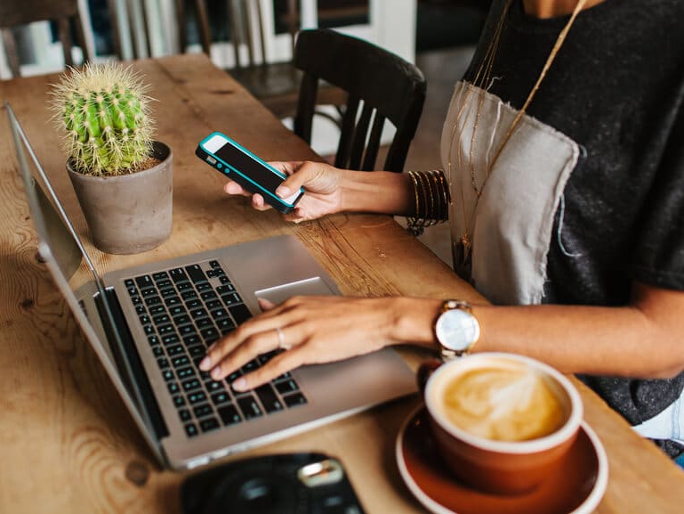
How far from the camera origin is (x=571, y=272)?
2.70 ft

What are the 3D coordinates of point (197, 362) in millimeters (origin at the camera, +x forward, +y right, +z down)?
(708, -150, 109)

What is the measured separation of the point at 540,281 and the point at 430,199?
0.30 m

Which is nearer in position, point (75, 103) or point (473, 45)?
point (75, 103)

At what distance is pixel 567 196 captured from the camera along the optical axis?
79 cm

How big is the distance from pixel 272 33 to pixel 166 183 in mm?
2442

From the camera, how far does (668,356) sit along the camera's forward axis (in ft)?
2.30

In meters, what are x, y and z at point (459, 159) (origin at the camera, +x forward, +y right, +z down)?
(0.99, 0.17, -0.14)

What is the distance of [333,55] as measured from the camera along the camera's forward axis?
1.48 metres

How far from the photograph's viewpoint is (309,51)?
1563 millimetres

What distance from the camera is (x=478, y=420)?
0.53 metres

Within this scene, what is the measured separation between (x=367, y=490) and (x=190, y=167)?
0.80 m

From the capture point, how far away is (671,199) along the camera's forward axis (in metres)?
0.67

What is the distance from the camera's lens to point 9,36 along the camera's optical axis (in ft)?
7.19

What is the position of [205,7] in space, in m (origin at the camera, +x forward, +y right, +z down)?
(2.84, -0.57, -1.04)

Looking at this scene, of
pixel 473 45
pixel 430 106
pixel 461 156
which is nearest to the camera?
pixel 461 156

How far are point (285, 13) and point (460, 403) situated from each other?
2846 millimetres

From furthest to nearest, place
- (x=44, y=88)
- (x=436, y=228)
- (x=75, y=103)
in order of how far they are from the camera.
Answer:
1. (x=436, y=228)
2. (x=44, y=88)
3. (x=75, y=103)

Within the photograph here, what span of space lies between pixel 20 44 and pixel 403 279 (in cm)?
265

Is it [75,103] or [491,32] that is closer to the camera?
[75,103]

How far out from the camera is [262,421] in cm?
63

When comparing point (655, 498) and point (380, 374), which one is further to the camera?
point (380, 374)

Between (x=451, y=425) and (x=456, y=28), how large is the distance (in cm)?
491
